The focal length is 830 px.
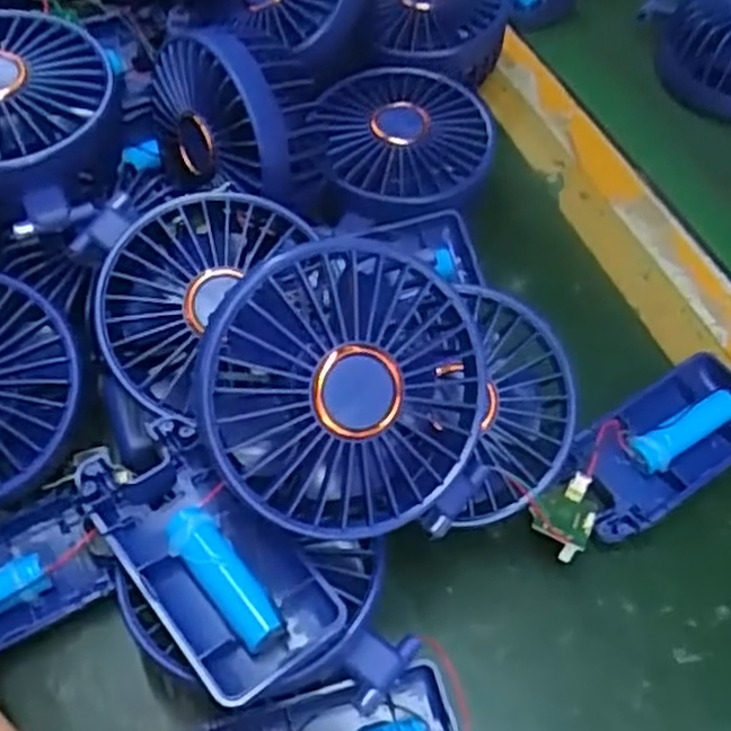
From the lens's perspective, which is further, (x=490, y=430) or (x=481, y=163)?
(x=481, y=163)

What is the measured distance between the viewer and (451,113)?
0.39 m

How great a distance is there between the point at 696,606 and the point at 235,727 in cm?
17.3

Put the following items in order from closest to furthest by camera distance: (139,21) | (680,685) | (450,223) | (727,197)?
(680,685)
(450,223)
(139,21)
(727,197)

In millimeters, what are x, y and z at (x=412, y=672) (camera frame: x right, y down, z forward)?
(16, 105, 281)

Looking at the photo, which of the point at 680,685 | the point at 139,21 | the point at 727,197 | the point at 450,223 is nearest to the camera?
the point at 680,685

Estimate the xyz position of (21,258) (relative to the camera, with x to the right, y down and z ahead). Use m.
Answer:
(-0.134, -0.041, 0.332)

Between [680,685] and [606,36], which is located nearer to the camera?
[680,685]

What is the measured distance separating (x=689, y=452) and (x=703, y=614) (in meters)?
0.07

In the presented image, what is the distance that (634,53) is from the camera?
1.608 feet

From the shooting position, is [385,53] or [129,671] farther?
[385,53]

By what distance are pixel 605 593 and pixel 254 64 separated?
248 millimetres

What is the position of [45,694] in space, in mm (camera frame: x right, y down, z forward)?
(-111, 114, 292)

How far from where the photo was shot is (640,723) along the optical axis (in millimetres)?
285

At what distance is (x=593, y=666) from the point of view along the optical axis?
0.29m

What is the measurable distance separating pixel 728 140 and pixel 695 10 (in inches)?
2.87

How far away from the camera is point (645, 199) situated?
415mm

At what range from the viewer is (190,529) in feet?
0.86

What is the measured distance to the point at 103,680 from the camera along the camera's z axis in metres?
0.29

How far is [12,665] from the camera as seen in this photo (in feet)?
0.97

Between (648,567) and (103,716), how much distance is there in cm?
20.6

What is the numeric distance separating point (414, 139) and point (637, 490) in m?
0.18

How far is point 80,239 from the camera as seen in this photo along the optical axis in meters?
0.31
